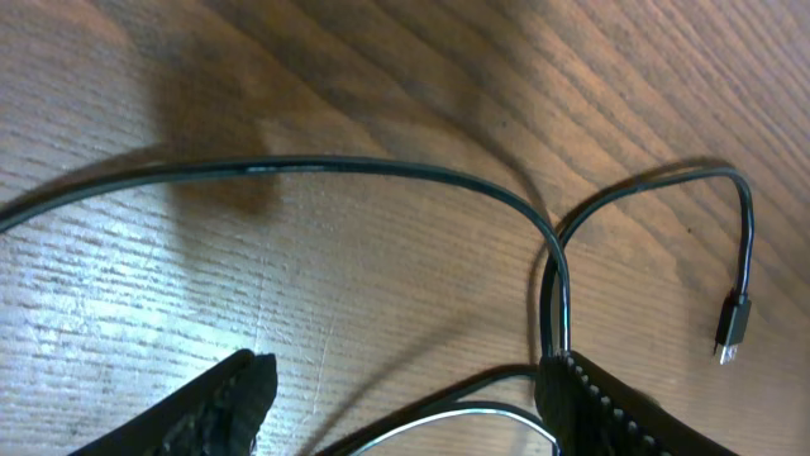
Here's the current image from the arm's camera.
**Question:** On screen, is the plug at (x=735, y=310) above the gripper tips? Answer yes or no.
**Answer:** Yes.

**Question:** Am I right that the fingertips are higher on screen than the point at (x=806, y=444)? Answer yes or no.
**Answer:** Yes.

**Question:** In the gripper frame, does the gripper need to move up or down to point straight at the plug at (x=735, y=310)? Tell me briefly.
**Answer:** Move the gripper down.

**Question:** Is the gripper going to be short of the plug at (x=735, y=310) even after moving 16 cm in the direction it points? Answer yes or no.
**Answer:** no

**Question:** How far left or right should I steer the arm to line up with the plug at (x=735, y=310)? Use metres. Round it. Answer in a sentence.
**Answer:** The TCP must translate sideways to align with the plug at (x=735, y=310), by 0.19 m right.

